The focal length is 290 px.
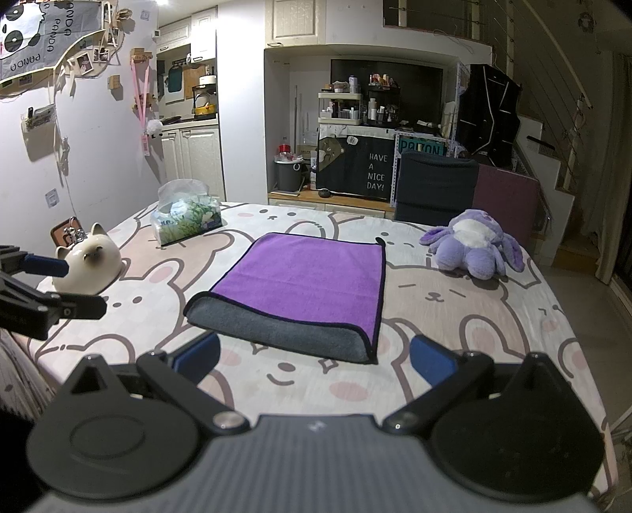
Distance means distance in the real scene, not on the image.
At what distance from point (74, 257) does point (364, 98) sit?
2.22 m

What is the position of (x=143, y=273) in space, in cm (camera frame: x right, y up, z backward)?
(-37.4, -1.2, -55.9)

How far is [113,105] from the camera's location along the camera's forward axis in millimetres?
861

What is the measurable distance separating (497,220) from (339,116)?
1.41 metres

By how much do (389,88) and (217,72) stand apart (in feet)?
4.57

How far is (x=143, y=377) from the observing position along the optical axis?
75 mm

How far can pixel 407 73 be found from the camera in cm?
196.7

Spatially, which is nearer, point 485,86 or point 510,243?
point 510,243

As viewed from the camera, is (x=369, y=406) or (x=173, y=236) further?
(x=173, y=236)

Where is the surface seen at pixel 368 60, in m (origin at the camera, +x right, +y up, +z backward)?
(0.441, 1.743, -1.988)

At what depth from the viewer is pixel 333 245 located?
0.65 meters

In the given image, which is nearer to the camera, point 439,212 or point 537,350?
point 537,350

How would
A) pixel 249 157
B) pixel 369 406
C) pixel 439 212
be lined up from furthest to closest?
pixel 249 157 → pixel 439 212 → pixel 369 406

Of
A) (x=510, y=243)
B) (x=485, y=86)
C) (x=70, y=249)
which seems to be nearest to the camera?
(x=70, y=249)

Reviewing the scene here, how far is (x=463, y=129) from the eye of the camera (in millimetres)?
1699

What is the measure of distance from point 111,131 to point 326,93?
161.5 centimetres

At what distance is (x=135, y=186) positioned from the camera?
44.40 inches

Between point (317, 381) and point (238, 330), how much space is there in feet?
0.45

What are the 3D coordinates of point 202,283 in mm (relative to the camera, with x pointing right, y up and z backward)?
(-218, -31, -533)

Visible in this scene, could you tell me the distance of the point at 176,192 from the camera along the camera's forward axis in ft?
2.19

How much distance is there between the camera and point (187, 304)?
437mm

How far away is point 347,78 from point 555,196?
199.5 centimetres

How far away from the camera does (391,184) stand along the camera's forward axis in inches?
86.73
